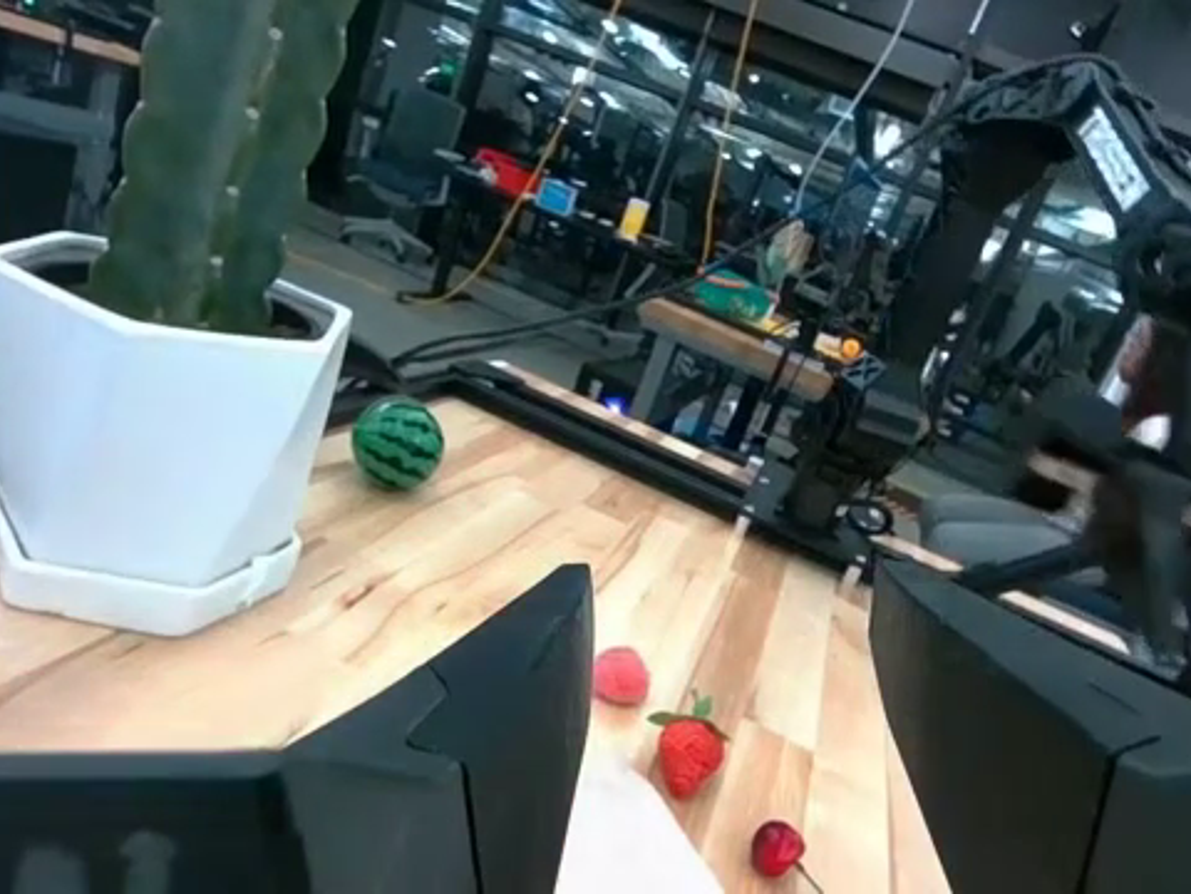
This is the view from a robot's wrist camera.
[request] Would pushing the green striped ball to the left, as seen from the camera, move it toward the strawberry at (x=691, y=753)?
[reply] No.
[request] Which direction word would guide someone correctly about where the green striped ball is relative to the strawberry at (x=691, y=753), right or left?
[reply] Left.
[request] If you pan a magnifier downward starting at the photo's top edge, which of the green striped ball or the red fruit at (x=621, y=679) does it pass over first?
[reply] The green striped ball.
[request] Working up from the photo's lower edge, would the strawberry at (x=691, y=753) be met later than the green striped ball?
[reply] No.
